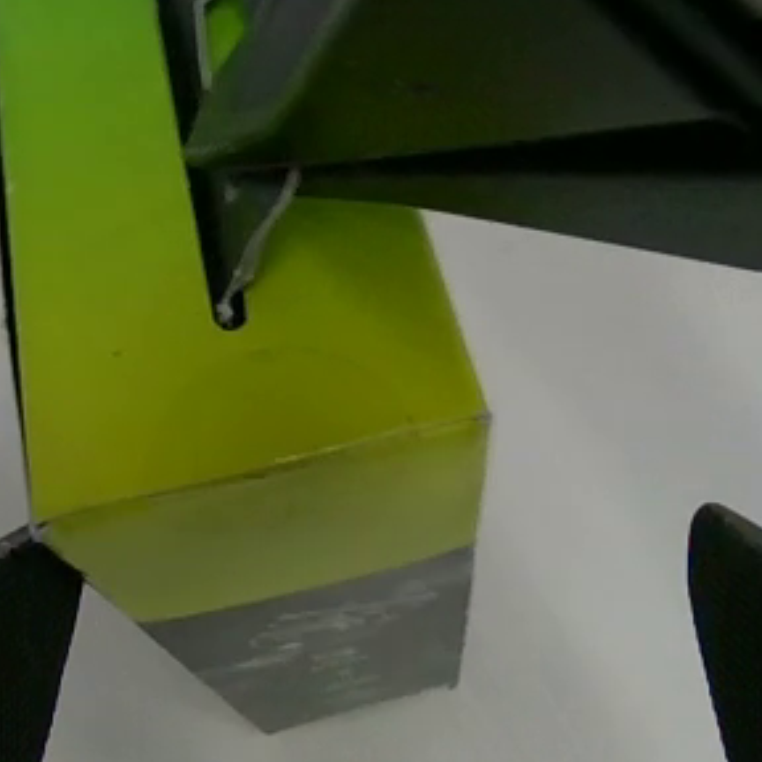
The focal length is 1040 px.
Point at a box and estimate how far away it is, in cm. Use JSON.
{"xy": [260, 485], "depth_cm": 11.8}
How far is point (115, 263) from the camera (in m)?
0.12
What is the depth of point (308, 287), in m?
0.12
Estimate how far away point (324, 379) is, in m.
0.12
